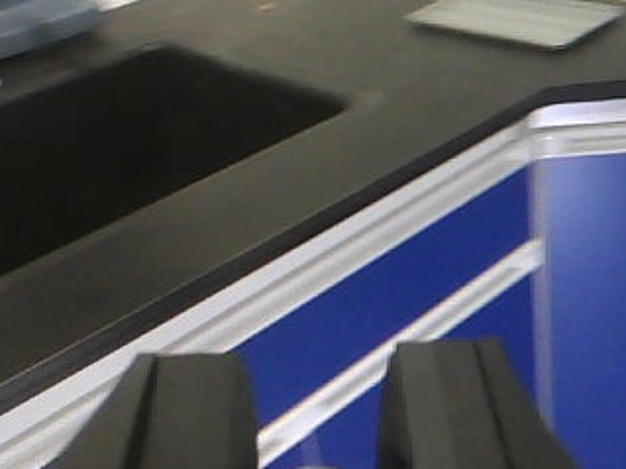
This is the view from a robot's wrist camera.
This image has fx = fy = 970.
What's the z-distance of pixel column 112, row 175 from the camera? That's 134.8cm.
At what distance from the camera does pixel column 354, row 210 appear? 90.2cm from the camera.
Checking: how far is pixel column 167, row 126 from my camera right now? Somewhere near 138.3cm.
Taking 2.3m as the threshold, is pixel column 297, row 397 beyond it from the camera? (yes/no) No
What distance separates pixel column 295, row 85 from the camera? It's 115.2cm away.
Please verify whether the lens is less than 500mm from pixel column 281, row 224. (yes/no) No
